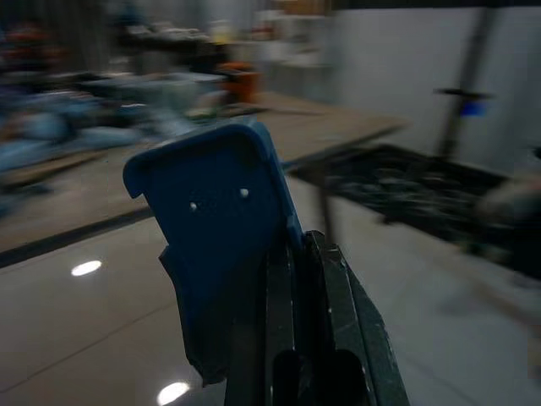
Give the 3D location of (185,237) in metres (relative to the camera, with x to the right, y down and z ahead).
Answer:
(-0.030, 0.012, 0.116)

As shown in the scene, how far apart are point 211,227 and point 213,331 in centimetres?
3.5

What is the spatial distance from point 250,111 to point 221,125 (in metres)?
0.764

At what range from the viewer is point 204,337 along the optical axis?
11.7cm

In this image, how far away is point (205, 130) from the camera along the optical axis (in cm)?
10.6

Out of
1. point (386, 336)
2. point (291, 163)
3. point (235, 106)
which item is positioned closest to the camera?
point (386, 336)

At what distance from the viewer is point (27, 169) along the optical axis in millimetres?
467

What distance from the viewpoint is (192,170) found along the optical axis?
109 millimetres

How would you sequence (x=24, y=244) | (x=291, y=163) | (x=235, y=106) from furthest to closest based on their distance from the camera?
1. (x=235, y=106)
2. (x=291, y=163)
3. (x=24, y=244)

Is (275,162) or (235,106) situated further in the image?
(235,106)

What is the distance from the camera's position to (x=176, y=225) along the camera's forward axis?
116 millimetres

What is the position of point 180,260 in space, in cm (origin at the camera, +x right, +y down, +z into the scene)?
(-3.2, 2.1, 11.8)

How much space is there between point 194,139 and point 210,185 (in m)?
0.015

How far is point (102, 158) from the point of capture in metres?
0.524

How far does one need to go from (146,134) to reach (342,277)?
589 mm

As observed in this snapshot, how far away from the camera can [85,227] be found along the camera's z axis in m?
0.373

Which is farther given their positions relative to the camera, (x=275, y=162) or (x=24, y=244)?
(x=24, y=244)

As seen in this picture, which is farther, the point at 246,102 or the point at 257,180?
the point at 246,102

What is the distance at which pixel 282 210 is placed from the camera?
108mm

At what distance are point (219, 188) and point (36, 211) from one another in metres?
0.386

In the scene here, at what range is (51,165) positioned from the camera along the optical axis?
1.607ft

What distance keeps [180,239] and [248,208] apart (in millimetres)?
27

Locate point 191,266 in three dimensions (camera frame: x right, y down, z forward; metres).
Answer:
(-0.028, 0.023, 0.118)
